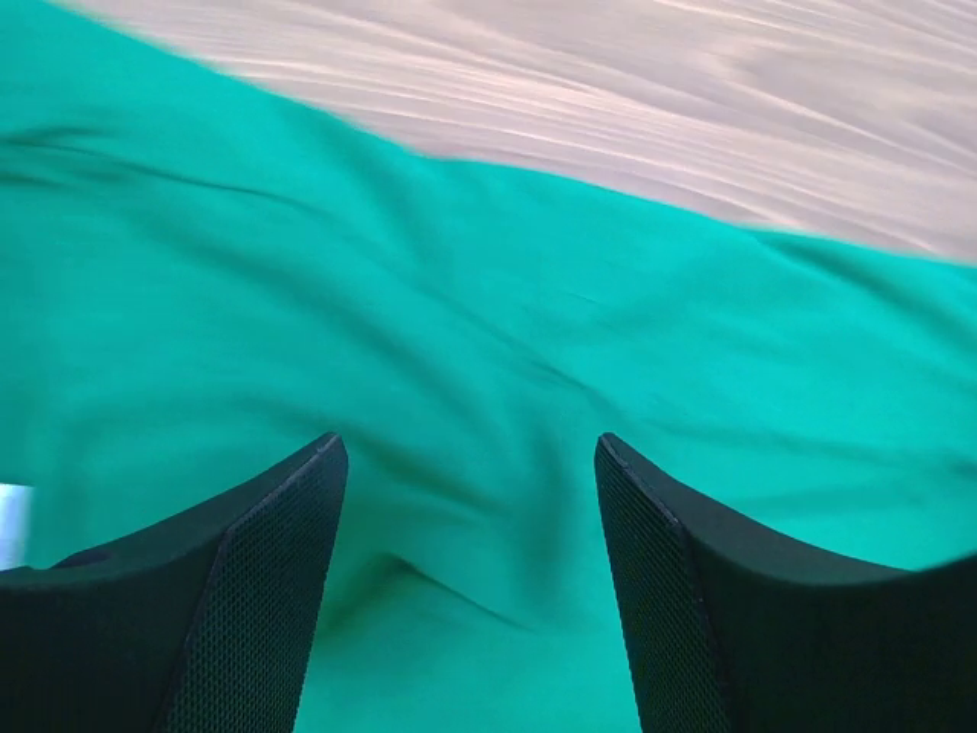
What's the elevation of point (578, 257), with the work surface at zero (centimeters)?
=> 0 centimetres
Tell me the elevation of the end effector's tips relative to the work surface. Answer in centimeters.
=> 7 centimetres
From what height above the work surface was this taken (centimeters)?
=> 21 centimetres
